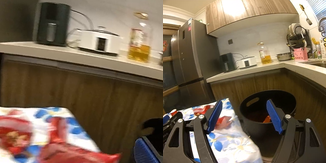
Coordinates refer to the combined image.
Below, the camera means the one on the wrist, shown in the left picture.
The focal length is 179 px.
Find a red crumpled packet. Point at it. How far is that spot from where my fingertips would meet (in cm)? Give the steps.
Where the fingertips would meet: pixel (62, 138), depth: about 13.1 cm
Red crumpled packet: pixel (14, 135), depth: about 30.3 cm
Forward = object depth - fingertip depth = 30.3 - 13.1 = 17.2 cm
Right of the fingertips: about -8.7 cm
Down from the fingertips: about 4.3 cm
Straight-line distance = sqrt(forward^2 + right^2 + down^2) = sqrt(17.2^2 + (-8.7)^2 + 4.3^2) = 19.7 cm
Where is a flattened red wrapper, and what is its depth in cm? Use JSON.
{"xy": [77, 161], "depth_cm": 26.3}
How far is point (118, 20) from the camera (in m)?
1.253
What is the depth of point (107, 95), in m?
0.874
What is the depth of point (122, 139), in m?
0.922
